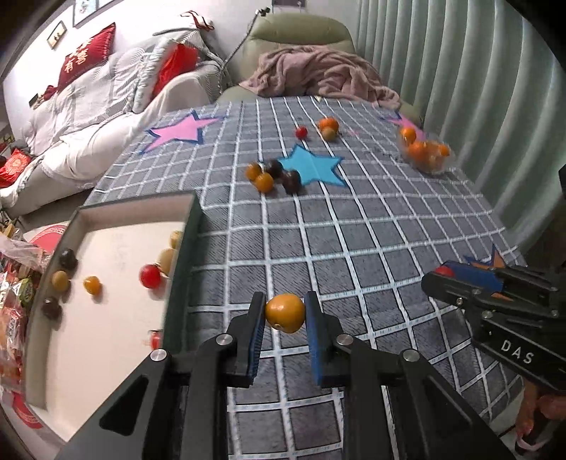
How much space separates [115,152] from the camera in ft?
2.65

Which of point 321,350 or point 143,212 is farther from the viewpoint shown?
point 143,212

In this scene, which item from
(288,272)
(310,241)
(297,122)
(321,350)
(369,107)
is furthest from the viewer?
(369,107)

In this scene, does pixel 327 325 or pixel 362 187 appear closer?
pixel 327 325

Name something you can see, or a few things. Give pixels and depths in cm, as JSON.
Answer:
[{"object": "small orange-yellow fruit", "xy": [285, 312], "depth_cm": 10.8}, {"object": "pink blanket", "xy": [318, 74], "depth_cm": 76.0}, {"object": "shallow box", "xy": [187, 227], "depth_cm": 19.3}, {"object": "blue star", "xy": [312, 167], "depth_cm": 30.8}]

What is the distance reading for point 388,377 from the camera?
2.43 inches

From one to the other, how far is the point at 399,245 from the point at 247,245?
16.6cm

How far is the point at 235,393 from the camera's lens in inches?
5.19

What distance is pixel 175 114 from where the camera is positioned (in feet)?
1.61

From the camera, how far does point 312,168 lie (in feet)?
1.00

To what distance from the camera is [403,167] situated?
32.7 cm

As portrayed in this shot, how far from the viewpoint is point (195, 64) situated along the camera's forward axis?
35.75 inches

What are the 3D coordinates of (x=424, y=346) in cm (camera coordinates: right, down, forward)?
(12.5, 9.4, 15.1)

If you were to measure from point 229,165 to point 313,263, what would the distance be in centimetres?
20.5

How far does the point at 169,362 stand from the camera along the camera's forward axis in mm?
63

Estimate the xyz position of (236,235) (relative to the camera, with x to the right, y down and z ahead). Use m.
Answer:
(-0.051, -0.007, 0.224)

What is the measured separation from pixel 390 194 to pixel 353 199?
61 millimetres

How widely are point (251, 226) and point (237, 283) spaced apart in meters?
0.07
